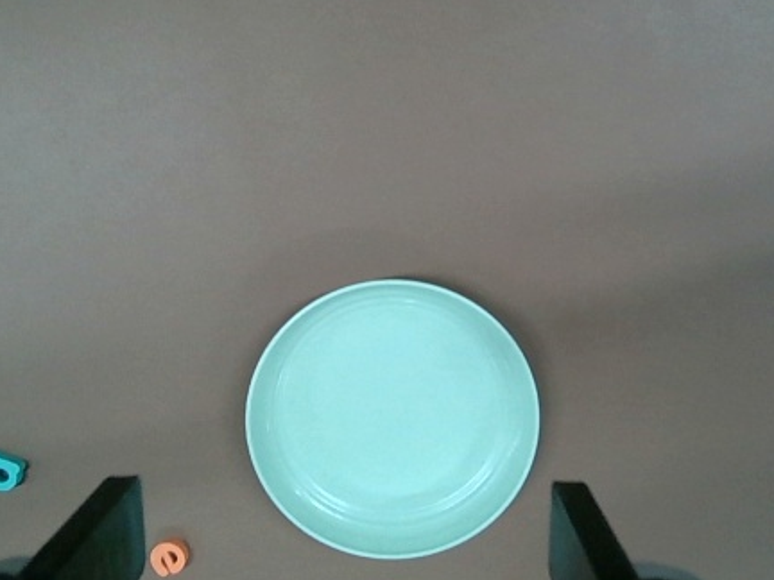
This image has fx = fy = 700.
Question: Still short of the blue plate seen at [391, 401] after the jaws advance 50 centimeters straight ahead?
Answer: no

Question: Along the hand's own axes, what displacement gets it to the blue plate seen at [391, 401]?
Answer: 0.9 centimeters right; 8.7 centimeters down; 31.3 centimeters forward

